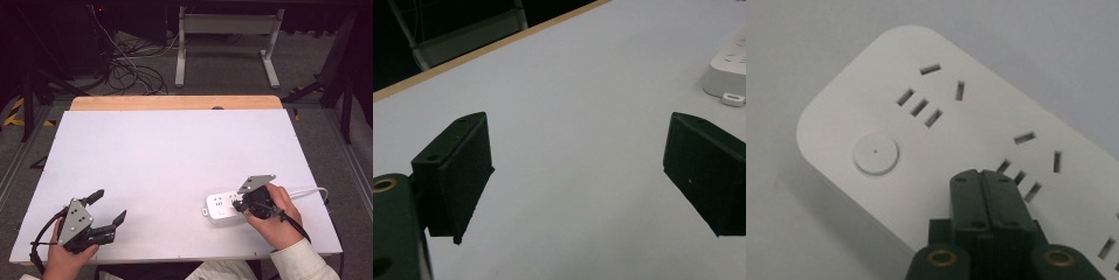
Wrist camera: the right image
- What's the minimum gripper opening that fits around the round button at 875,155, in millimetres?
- 15 millimetres.
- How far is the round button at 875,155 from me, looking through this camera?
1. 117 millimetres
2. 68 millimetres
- 1
